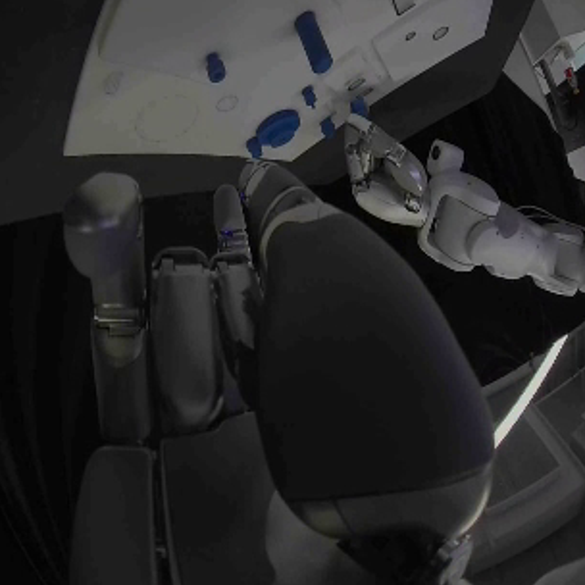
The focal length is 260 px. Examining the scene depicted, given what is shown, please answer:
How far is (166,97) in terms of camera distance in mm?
177

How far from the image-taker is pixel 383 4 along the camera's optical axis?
0.533ft

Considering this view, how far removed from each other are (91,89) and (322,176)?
669 millimetres

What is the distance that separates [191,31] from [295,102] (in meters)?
0.186

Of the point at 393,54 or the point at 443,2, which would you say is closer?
the point at 443,2

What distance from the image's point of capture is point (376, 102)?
1.221 ft

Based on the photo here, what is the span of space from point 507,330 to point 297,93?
1.317m

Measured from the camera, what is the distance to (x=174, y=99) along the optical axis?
0.184 m

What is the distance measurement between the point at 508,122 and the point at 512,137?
0.067 metres

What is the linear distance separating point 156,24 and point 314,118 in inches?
10.97

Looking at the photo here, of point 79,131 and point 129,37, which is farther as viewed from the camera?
point 79,131

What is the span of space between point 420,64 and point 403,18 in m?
0.122

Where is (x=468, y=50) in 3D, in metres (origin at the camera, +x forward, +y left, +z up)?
(0.275, -0.284, 0.296)

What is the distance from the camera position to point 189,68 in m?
0.146

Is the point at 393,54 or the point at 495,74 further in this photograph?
the point at 495,74

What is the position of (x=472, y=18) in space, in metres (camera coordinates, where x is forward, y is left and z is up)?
(0.190, -0.221, 0.256)

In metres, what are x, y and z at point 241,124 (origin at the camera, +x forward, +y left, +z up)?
(0.276, 0.061, 0.159)

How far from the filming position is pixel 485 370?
41.46 inches

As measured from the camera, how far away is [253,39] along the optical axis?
0.481ft

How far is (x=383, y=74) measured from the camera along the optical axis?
0.276 meters

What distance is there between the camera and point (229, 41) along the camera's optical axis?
0.459ft

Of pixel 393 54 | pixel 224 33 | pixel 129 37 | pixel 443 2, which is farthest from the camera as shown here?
pixel 393 54

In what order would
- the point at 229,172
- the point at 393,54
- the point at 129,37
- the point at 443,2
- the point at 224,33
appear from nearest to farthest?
the point at 129,37 < the point at 224,33 < the point at 443,2 < the point at 393,54 < the point at 229,172
